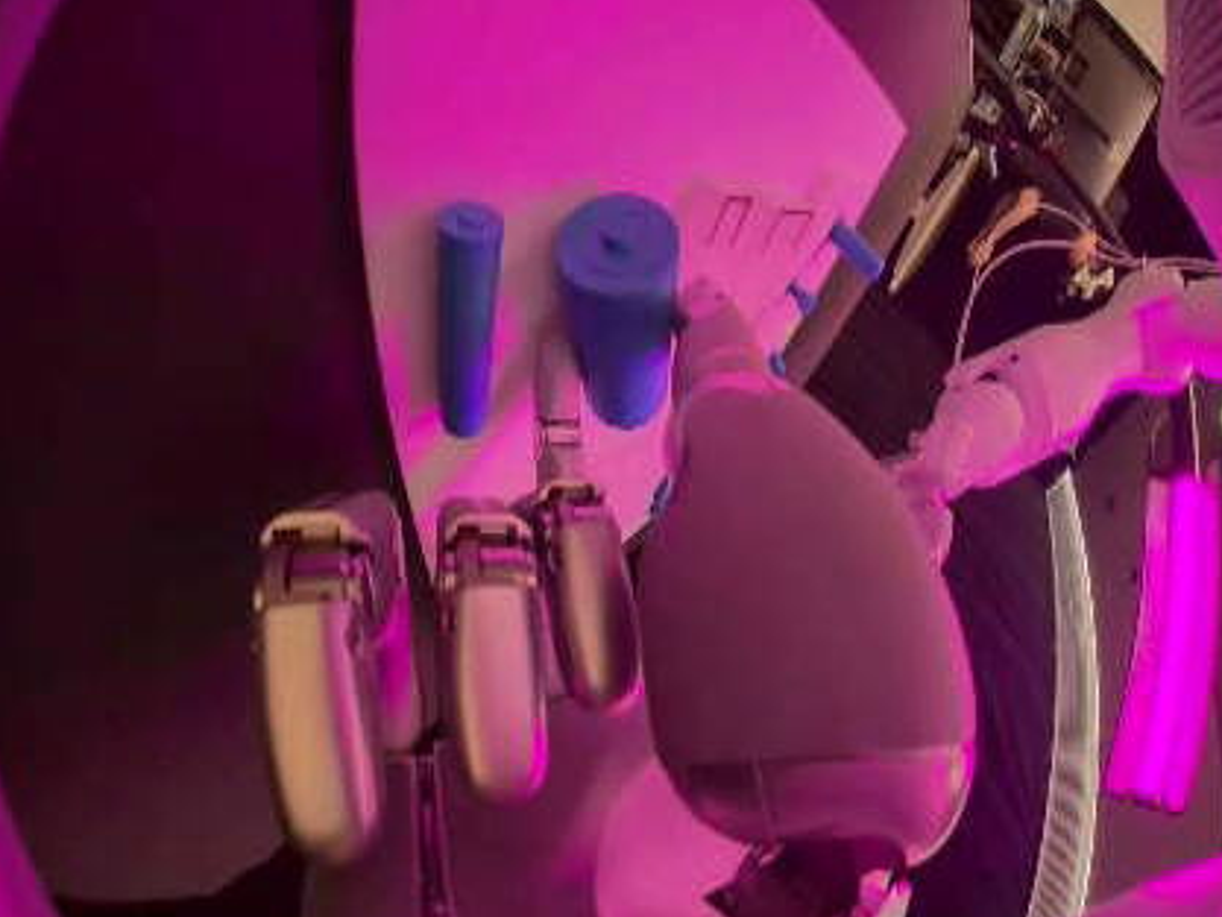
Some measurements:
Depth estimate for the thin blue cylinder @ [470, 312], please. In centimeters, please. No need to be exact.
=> It's roughly 8 cm from the lens.
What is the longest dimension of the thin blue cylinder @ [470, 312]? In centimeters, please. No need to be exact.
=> Roughly 5 cm at its longest.
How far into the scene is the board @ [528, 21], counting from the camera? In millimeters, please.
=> Roughly 62 mm from the viewpoint.
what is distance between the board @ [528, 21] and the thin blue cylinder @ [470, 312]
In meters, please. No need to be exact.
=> Looks like 0.05 m.
